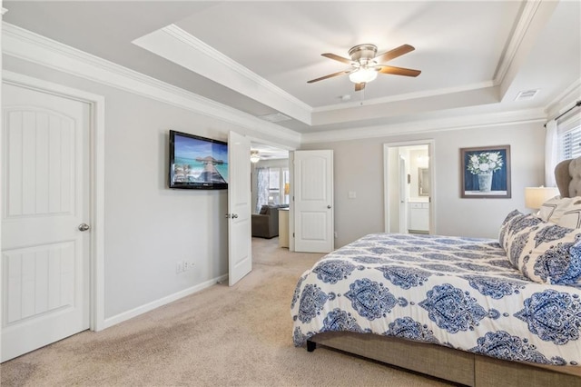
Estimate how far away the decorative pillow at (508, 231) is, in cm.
258.5
